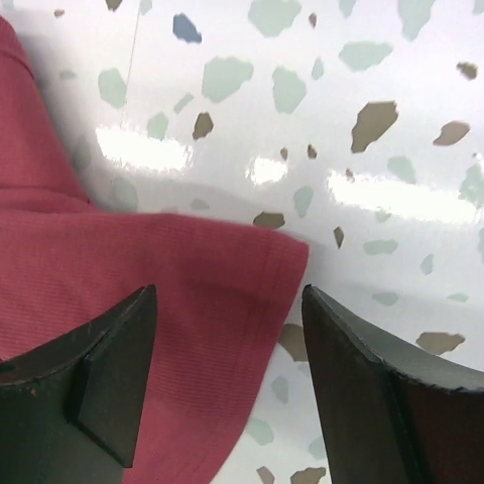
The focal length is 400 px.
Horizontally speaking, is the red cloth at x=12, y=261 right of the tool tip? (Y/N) N
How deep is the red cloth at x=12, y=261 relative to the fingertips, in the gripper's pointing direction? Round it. 1 cm
